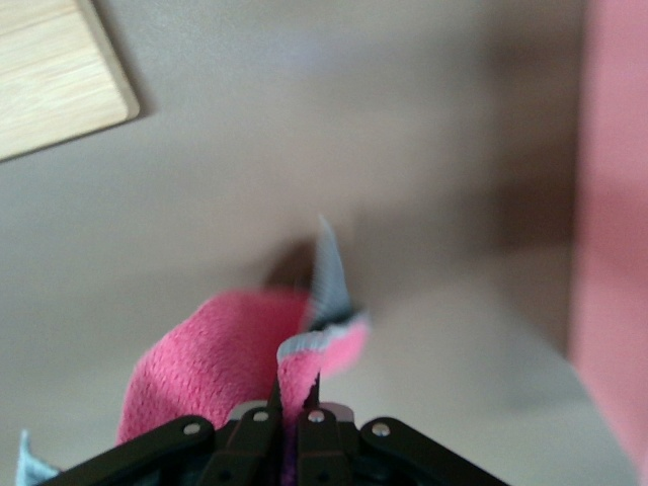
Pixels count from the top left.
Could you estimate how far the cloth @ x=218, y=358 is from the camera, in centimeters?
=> Approx. 16.2 centimetres.
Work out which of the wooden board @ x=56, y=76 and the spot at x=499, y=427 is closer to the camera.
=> The wooden board @ x=56, y=76.
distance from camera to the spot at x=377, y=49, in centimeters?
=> Approx. 20.9 centimetres.
